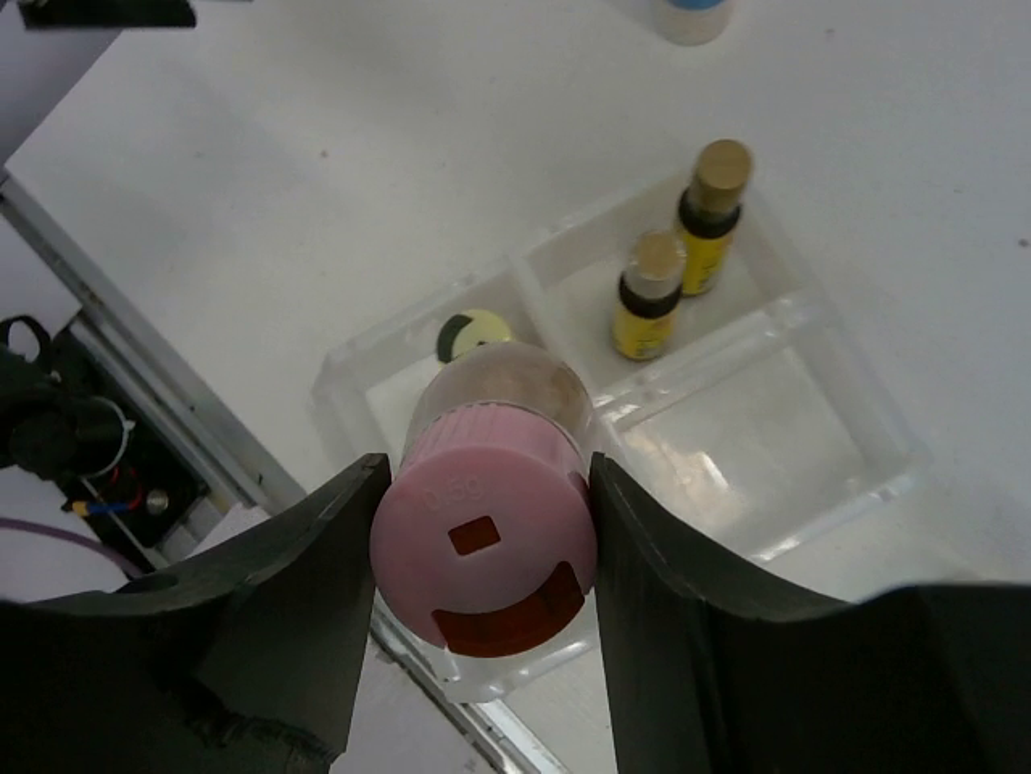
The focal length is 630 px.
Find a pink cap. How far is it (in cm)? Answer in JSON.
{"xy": [484, 540], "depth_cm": 12.2}
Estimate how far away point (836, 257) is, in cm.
44.8
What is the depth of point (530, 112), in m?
0.503
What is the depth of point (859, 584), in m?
0.418
